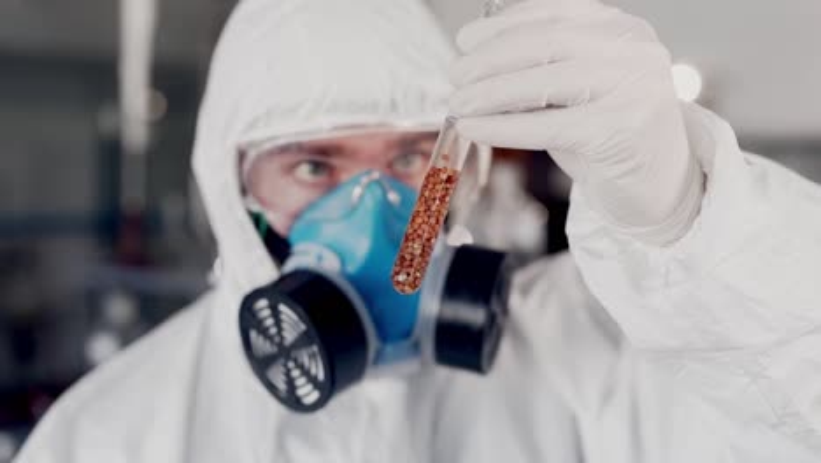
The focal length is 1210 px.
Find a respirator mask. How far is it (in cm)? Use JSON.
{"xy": [362, 300], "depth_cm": 73.1}
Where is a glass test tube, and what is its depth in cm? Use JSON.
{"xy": [428, 209], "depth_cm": 59.8}
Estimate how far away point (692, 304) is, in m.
0.602
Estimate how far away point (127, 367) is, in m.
0.771
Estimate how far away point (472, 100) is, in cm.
57.9
